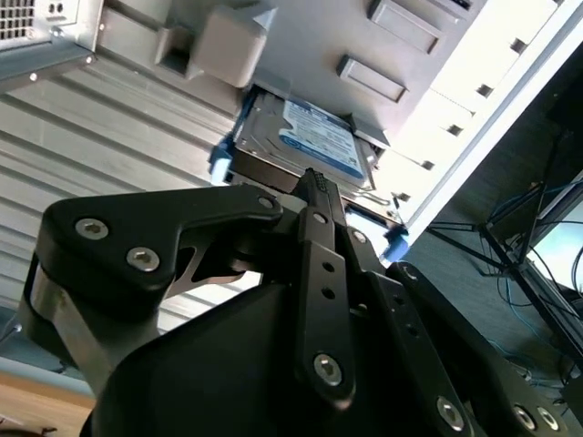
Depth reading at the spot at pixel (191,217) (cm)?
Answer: 9.1 centimeters
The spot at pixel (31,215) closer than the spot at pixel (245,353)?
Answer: Nope
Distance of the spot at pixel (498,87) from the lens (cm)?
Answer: 30.5 centimeters
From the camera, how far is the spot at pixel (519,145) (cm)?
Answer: 114.4 centimeters
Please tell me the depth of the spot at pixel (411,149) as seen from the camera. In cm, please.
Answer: 33.8 centimeters
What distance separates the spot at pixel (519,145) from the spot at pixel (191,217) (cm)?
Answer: 131.9 centimeters
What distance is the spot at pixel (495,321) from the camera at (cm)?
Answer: 156.7 centimeters
